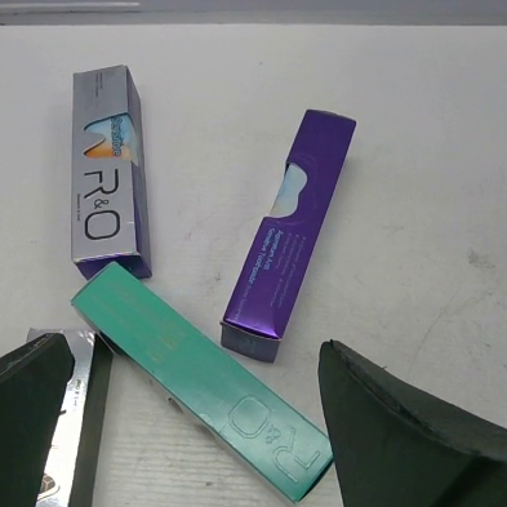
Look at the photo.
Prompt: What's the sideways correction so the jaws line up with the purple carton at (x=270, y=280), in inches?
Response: right: 1.7 in

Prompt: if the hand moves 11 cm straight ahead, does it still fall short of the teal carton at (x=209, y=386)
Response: no

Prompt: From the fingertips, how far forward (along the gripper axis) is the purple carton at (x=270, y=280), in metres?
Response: 0.131 m

